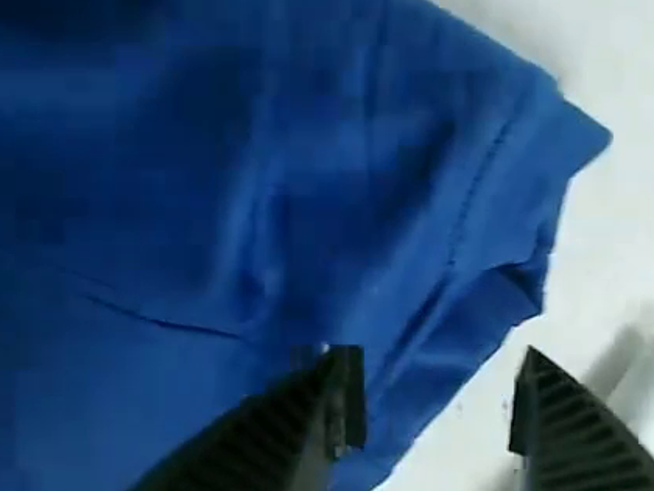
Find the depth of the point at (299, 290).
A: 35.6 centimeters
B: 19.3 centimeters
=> B
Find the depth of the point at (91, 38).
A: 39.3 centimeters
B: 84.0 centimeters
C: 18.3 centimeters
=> C
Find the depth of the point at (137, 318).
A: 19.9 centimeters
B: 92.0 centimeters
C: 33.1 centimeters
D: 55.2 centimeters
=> A
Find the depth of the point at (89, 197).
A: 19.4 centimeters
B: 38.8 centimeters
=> A
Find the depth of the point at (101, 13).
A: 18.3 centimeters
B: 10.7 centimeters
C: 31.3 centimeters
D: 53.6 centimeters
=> A
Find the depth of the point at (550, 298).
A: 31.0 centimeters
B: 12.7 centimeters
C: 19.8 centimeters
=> C
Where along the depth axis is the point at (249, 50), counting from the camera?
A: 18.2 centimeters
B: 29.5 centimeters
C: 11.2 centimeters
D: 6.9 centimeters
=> A
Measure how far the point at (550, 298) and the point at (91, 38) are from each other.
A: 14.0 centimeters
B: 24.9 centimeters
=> A
